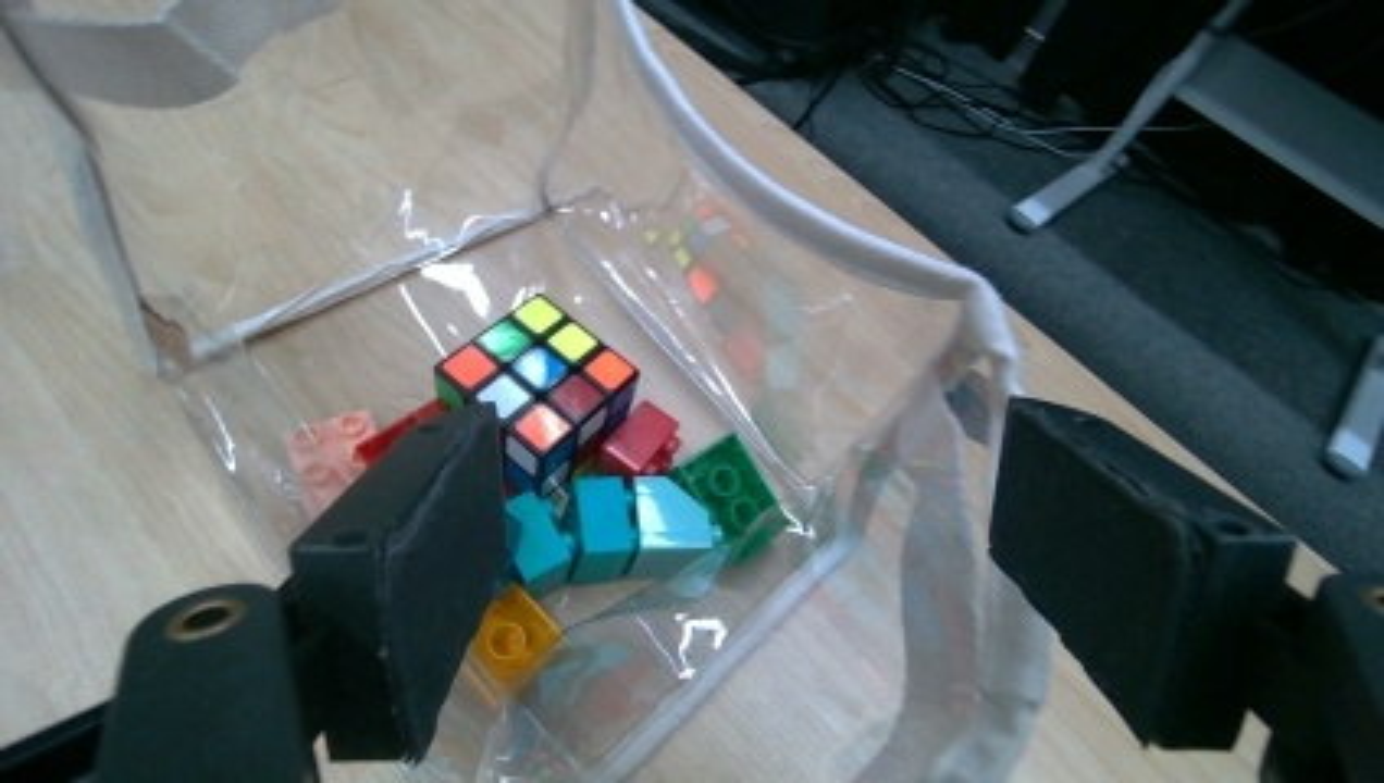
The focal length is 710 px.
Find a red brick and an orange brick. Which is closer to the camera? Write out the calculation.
Red brick: pixel (641, 438), depth ≈ 29.5 cm
Orange brick: pixel (514, 628), depth ≈ 25.1 cm
Depths: 25.1 < 29.5
Closer: orange brick
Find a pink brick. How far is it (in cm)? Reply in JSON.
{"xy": [328, 448], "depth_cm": 27.2}
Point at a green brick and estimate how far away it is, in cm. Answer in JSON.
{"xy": [736, 491], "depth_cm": 30.5}
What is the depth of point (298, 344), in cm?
31.6
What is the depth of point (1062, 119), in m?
1.870
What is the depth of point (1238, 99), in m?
1.508
